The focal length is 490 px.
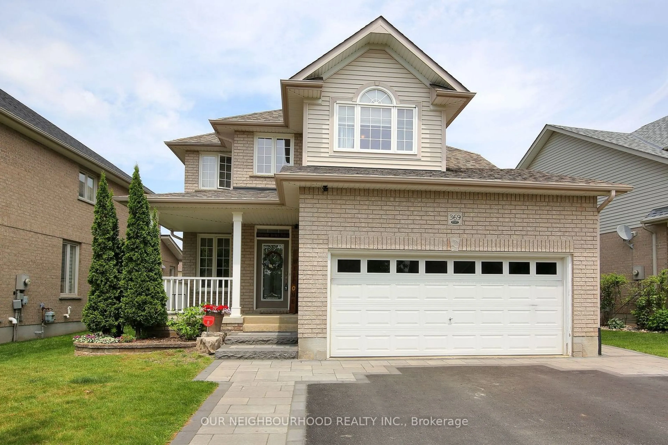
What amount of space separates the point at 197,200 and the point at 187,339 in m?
3.24

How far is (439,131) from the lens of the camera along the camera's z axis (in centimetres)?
1220

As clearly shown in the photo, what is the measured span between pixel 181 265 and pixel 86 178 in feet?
58.1

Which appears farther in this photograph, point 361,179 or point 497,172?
point 497,172

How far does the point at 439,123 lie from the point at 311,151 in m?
3.28

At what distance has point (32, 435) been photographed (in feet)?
17.3

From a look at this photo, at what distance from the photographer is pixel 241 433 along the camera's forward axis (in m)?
5.34

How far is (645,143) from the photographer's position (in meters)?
18.4

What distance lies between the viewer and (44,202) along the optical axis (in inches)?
578

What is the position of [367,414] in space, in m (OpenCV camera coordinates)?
(0.41, 2.40, 6.14)

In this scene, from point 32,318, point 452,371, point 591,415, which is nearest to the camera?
point 591,415

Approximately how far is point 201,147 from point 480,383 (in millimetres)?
11421

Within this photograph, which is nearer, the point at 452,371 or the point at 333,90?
the point at 452,371

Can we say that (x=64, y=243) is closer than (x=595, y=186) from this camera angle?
No

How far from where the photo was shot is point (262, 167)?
1480cm

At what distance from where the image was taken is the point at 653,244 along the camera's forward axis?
16328mm

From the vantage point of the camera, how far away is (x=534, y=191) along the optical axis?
1030 cm

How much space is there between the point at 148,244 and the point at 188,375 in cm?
427

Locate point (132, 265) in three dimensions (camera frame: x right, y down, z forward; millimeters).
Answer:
(-4633, 994, 11344)

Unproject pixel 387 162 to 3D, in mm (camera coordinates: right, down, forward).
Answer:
(1282, -1444, 11875)

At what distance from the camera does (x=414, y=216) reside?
33.8ft

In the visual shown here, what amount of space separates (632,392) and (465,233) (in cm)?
416

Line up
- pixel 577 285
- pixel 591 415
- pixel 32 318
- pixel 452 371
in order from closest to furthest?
pixel 591 415 < pixel 452 371 < pixel 577 285 < pixel 32 318
